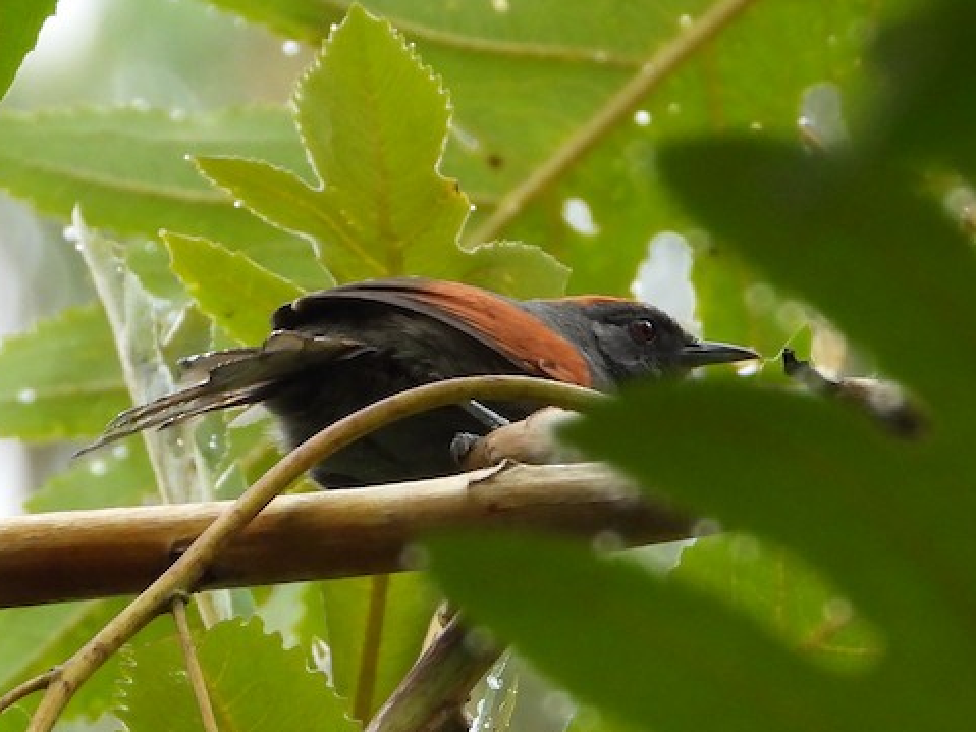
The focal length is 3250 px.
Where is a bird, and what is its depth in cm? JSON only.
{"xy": [422, 351], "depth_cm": 60.7}
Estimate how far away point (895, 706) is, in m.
0.31
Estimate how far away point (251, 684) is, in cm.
43.7
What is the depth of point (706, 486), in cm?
30.1
